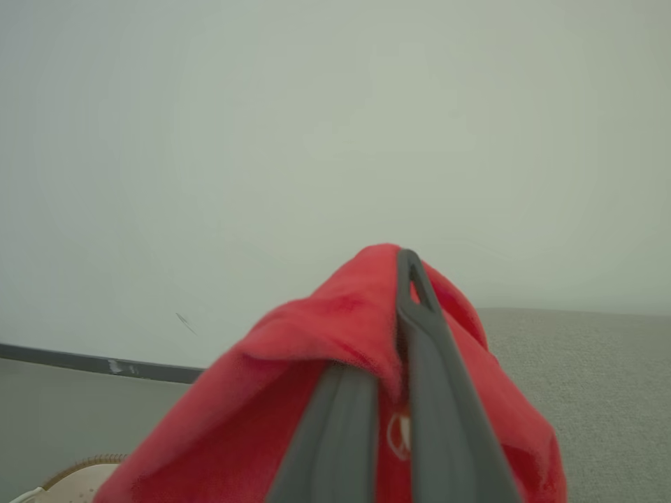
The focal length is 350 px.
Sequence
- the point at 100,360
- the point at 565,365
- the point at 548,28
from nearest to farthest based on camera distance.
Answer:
the point at 565,365
the point at 548,28
the point at 100,360

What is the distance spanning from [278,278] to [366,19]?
429 millimetres

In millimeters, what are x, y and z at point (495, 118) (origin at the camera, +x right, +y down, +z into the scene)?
(219, -182, 449)

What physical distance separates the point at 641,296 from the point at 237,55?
0.726 meters

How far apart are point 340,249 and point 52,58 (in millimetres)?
529

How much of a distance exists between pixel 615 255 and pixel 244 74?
0.618 meters

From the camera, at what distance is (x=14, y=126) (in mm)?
623

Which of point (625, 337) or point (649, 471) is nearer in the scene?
point (649, 471)

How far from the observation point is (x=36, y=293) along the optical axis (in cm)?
78.7

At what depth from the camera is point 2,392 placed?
0.797 m

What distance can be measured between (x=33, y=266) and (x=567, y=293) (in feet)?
3.338

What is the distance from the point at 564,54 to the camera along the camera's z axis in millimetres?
398

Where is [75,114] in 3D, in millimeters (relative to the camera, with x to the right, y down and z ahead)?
(-415, -219, 591)

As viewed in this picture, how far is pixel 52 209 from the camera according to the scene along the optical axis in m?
0.682

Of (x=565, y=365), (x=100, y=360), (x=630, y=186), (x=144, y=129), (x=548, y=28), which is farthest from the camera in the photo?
(x=100, y=360)

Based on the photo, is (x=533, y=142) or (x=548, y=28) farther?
(x=533, y=142)

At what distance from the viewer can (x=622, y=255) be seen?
486 mm

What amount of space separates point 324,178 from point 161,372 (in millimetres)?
593

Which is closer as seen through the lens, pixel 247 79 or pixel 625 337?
pixel 625 337

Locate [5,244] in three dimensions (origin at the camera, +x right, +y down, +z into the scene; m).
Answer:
(-0.656, -0.015, 0.744)

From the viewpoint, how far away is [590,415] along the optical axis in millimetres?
272

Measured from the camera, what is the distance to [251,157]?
55.7cm

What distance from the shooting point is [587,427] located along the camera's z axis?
10.30 inches
